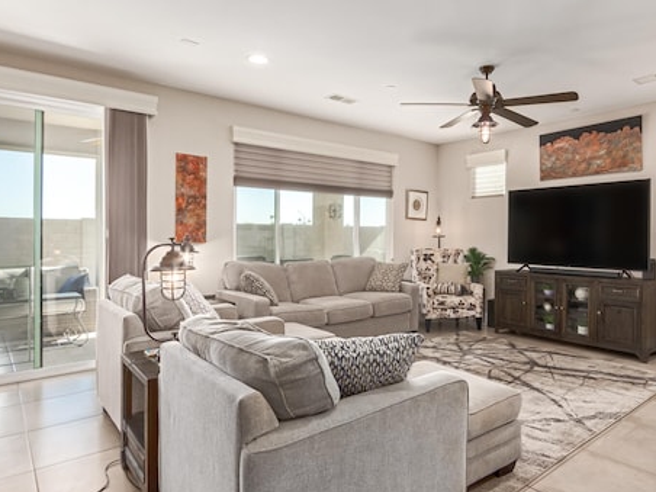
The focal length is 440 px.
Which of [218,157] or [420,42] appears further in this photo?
[218,157]

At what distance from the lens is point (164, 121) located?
4554mm

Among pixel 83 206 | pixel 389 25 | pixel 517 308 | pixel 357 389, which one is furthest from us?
pixel 517 308

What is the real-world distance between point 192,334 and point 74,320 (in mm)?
3081

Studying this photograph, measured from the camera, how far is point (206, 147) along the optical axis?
189 inches

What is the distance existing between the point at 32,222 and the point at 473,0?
3958mm

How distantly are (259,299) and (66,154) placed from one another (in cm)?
215

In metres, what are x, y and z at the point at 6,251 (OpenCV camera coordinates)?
(-2.65, 0.04, 4.05)

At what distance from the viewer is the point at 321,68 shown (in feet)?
12.7

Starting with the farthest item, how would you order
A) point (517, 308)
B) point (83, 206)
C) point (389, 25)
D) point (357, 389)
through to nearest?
point (517, 308) → point (83, 206) → point (389, 25) → point (357, 389)

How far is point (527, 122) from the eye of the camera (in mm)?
3653

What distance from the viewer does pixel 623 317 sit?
4.14 metres

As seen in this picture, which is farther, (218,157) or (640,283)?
(218,157)

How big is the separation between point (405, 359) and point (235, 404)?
0.69 meters

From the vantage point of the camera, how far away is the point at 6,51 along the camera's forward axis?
3.81m

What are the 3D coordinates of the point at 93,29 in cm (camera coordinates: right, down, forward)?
(-164, -154, 331)

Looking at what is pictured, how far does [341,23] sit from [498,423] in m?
2.66

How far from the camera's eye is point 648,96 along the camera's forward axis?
4.15 metres

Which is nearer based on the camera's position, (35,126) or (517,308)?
(35,126)

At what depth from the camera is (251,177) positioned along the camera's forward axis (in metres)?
5.13

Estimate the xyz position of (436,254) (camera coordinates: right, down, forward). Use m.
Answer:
(1.50, 0.12, 5.99)

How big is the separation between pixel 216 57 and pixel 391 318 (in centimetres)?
319

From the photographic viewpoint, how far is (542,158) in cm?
535
